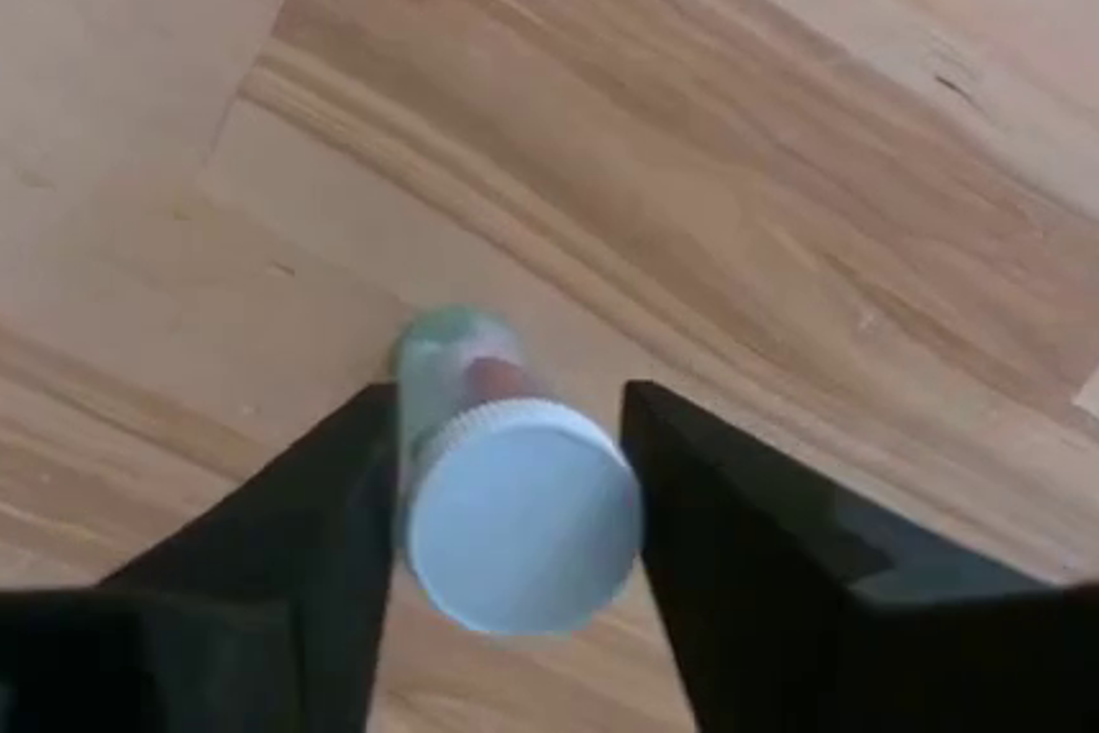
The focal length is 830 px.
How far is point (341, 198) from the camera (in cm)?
14.2
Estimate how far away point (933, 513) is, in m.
0.162
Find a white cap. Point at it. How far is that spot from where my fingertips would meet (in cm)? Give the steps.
Where the fingertips would meet: pixel (525, 412), depth ≈ 10.9 cm
White cap: pixel (521, 493), depth ≈ 8.9 cm
Forward = object depth − fingertip depth = 8.9 − 10.9 = -2.0 cm
Right of the fingertips ≈ -0.2 cm
Down from the fingertips ≈ 0.6 cm
Distance = √(forward² + right² + down²) = √((-2.0)² + (-0.2)² + 0.6²) = 2.1 cm
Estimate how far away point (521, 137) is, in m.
0.142
